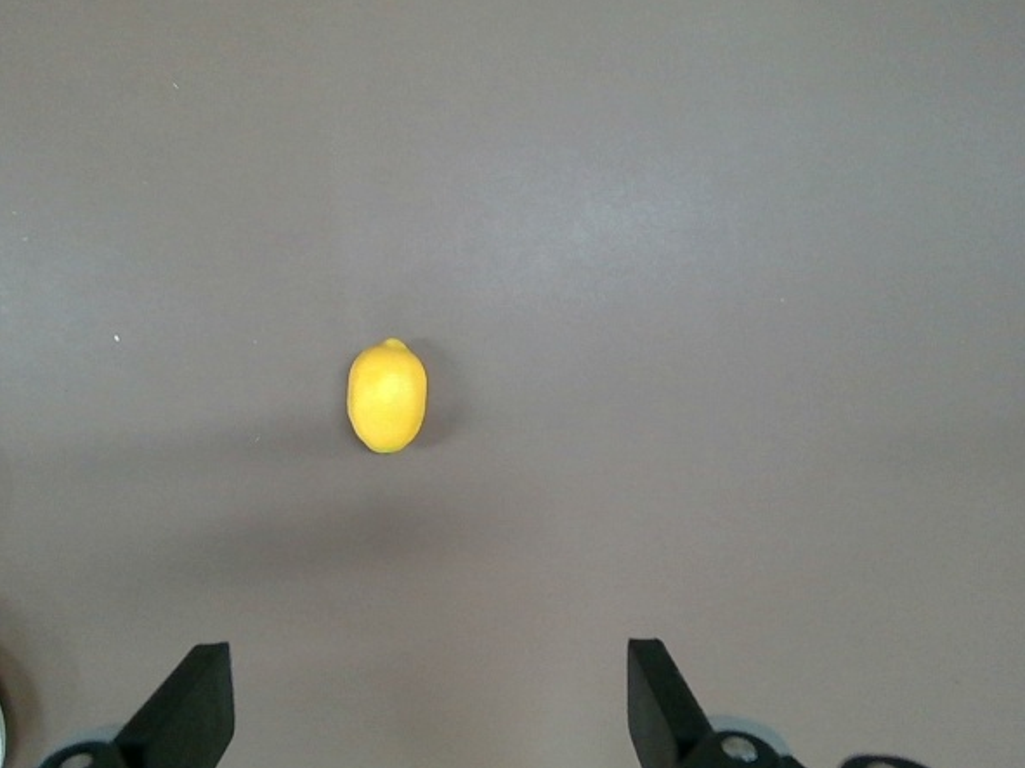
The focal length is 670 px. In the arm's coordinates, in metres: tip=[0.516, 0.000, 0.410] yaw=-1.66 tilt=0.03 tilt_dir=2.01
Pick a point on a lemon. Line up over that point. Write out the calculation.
Lemon: at (389, 397)
Spot straight below the gripper: (469, 414)
Error right in the image ≈ -0.059 m
Error up in the image ≈ 0.023 m
Image right, in the arm's axes = (cos(yaw), sin(yaw)) = (cos(-1.66), sin(-1.66)) = (-0.089, -0.996)
Image up, in the arm's axes = (-sin(yaw), cos(yaw)) = (0.996, -0.089)
Move = error right · image right + error up · image up = -0.059 · (-0.089, -0.996) + 0.023 · (0.996, -0.089) = (0.028, 0.057) m
Goal = tip + move = (0.516, 0.000) + (0.028, 0.057) = (0.544, 0.057) m
Length of the move = √(0.028² + 0.057²) = 0.064 m
Lined up already (within 0.02 m)? 0.064 ≥ 0.02, so no
